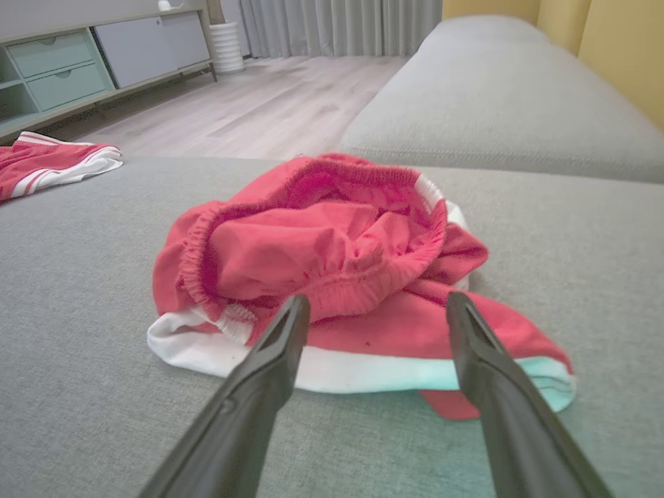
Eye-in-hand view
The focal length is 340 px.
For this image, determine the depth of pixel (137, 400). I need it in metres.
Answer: 0.179 metres
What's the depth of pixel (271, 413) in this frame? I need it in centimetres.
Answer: 7.7 centimetres
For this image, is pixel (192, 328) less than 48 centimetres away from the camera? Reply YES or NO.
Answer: YES
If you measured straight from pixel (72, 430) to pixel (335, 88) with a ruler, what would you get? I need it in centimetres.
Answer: 252.8 centimetres
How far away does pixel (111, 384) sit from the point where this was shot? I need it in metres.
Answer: 0.190 metres
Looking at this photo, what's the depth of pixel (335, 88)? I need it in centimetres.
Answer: 240.7 centimetres
